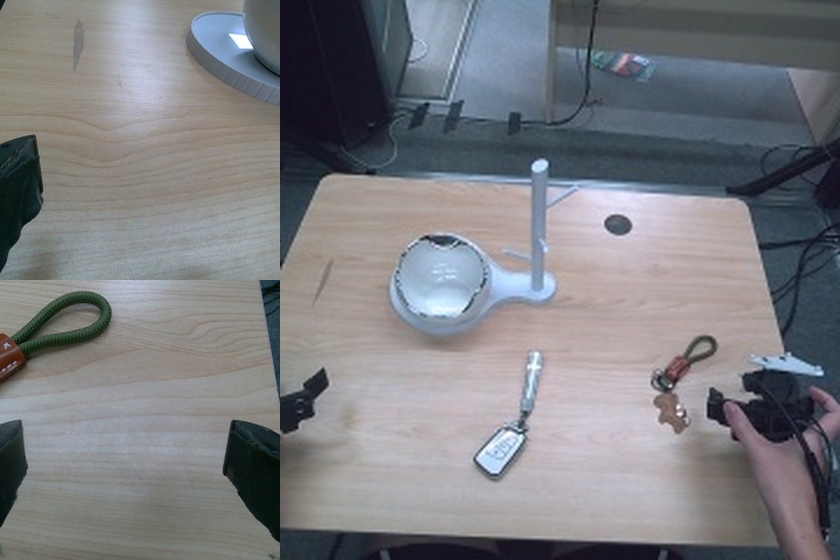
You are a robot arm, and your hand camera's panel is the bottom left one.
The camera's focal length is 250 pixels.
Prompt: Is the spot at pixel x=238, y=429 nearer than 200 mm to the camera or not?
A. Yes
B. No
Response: A

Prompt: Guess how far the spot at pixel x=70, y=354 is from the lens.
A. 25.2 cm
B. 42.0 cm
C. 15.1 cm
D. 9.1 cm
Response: C

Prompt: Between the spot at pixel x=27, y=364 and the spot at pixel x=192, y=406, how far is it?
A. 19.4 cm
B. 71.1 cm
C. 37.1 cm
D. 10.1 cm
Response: D

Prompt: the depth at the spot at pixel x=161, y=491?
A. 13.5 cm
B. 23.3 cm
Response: A

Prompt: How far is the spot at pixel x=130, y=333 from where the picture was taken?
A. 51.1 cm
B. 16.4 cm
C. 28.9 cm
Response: B

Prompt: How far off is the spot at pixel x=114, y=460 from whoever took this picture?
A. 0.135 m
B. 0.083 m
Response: A

